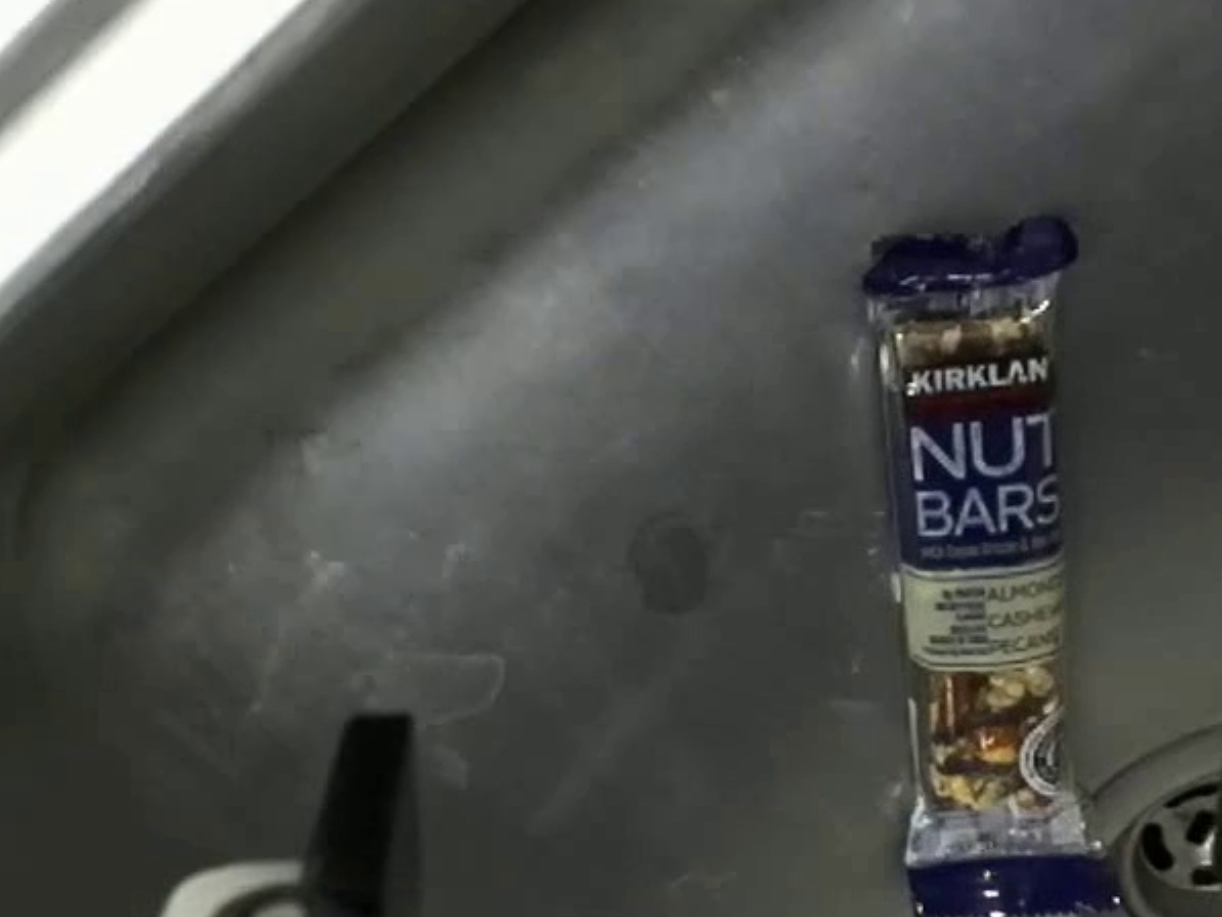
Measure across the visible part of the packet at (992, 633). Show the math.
Real size ≈ 15.8 cm
Endpoints: (968, 234), (1009, 916)
Apparent size = √((1009 − 968)² + (916 − 234)²) = 683 px
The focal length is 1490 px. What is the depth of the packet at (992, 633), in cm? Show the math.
Distance from the camera = focal length × real size ÷ apparent size = 1490 × 15.8 ÷ 683 = 34.5 cm
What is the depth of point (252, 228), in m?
0.28
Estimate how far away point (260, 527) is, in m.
0.34
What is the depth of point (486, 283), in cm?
32.3
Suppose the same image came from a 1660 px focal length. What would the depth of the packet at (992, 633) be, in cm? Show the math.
Distance from the camera = focal length × real size ÷ apparent size = 1660 × 15.8 ÷ 683 = 38.4 cm
